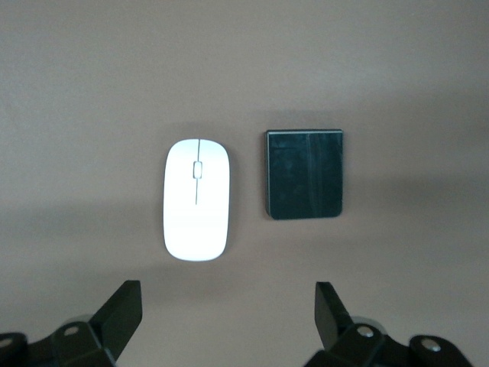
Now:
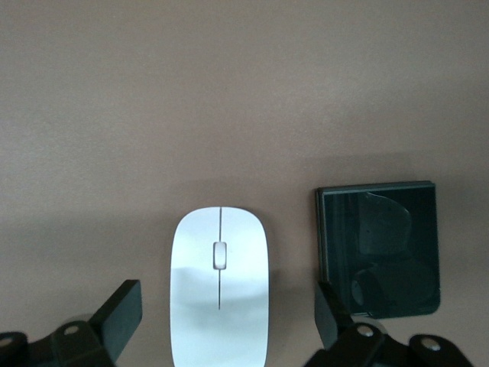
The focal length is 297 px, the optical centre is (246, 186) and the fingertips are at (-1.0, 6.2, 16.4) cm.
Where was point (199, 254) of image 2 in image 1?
[184, 169]
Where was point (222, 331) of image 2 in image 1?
[198, 220]
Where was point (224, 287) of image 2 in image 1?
[200, 191]
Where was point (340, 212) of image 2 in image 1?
[279, 146]
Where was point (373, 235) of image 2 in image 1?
[300, 164]
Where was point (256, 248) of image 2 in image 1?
[222, 166]
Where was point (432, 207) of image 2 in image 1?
[339, 147]
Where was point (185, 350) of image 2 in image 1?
[173, 233]
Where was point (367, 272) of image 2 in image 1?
[294, 189]
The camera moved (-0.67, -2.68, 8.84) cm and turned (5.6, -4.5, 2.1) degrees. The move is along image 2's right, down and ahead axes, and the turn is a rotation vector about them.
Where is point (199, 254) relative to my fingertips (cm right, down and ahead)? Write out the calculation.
In image 1: (184, 169)
Lens distortion: small
With the camera's turn undone = (184, 169) rotated by (-5.6, 4.5, -2.1) degrees = (208, 200)
Parallax in y = 200 - 254 = -54 px
Pixels from centre = 200 - 186 = 14 px
Depth = (focal length * move down - pixels from centre * move ahead) / parallax = (297 * (-2.68) - 14 * 8.84) / (-54) = (-795.96 - 123.76) / (-54) = -919.72 / (-54) = 17.0 cm
Right of the camera = (x - centre x) * depth / focal length = (199 - 246) * 17.0 / 297 = -2.7 cm
Down from the camera = (y - centre y) * depth / focal length = (254 - 186) * 17.0 / 297 = 3.9 cm
Offset = (right, down, depth) - fingertips = (-2.7, 3.9, 17.0) - (-1.0, 6.2, 16.4) = (-1.7, -2.3, 0.6) cm
Between the fingers? no
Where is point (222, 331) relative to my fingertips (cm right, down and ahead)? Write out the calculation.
In image 1: (198, 220)
Lens distortion: small
With the camera's turn undone = (198, 220) rotated by (-5.6, 4.5, -2.1) degrees = (223, 251)
Parallax in y = 251 - 331 = -80 px
Pixels from centre = 251 - 186 = 65 px
Depth = (focal length * move down - pixels from centre * move ahead) / parallax = (297 * (-2.68) - 65 * 8.84) / (-80) = (-795.96 - 574.6) / (-80) = -1370.56 / (-80) = 17.1 cm
Right of the camera = (x - centre x) * depth / focal length = (222 - 246) * 17.1 / 297 = -1.4 cm
Down from the camera = (y - centre y) * depth / focal length = (331 - 186) * 17.1 / 297 = 8.3 cm
Offset = (right, down, depth) - fingertips = (-1.4, 8.3, 17.1) - (-1.0, 6.2, 16.4) = (-0.4, 2.1, 0.7) cm
Between the fingers? no
